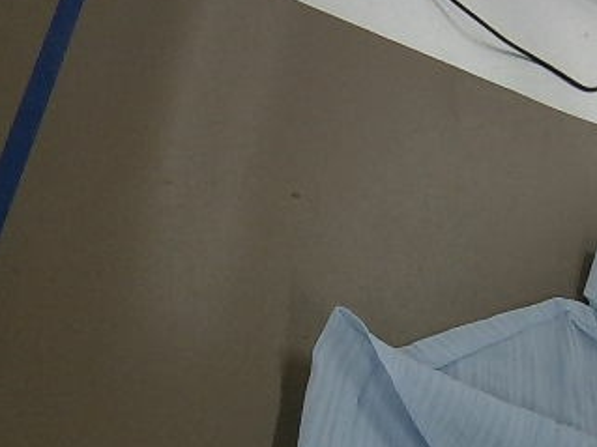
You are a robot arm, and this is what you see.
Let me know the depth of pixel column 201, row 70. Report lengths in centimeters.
42.5
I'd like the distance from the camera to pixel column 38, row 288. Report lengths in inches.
13.8
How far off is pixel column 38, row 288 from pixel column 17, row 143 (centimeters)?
6.5
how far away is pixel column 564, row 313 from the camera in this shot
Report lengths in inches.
17.3
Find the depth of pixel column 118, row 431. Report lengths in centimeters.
33.6
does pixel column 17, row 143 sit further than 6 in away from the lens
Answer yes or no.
yes
